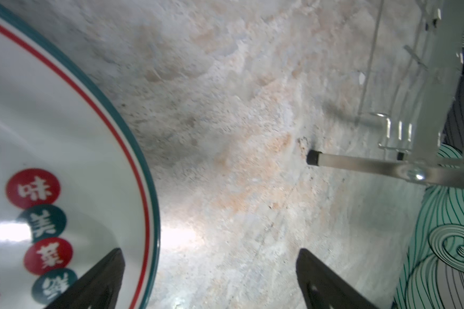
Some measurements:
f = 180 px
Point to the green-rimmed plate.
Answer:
(42, 129)
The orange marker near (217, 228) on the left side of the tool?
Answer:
I don't see an orange marker.
